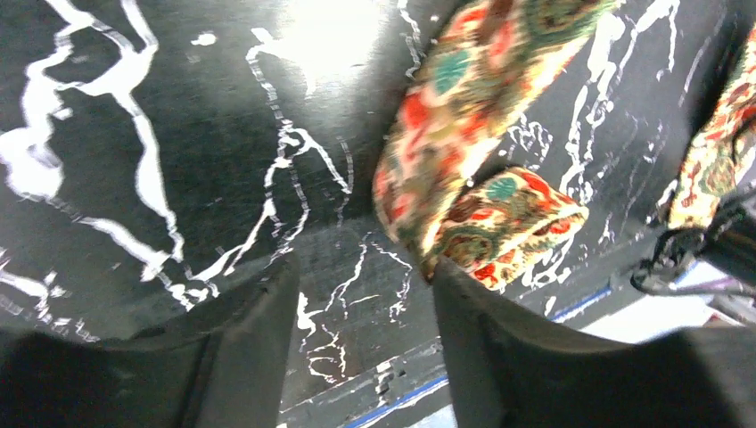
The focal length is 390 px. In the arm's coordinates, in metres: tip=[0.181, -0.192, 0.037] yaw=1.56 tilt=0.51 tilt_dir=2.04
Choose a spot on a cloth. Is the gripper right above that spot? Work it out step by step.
Cloth: pixel (510, 40)
Where the gripper would land: (341, 229)
Gap right in the image ≈ 0.047 m
Gap up in the image ≈ 0.078 m
Image right, in the arm's axes = (cos(yaw), sin(yaw)) = (cos(1.56), sin(1.56)) = (0.011, 1.000)
Image up, in the arm's axes = (-sin(yaw), cos(yaw)) = (-1.000, 0.011)
Move = gap right · image right + gap up · image up = 0.047 · (0.011, 1.000) + 0.078 · (-1.000, 0.011) = (-0.077, 0.048) m
Goal = tip + move = (0.181, -0.192) + (-0.077, 0.048) = (0.104, -0.144) m
Distance to move = √((-0.077)² + 0.048²) = 0.091 m
Lined up (within 0.02 m)? 0.091 ≥ 0.02, so no
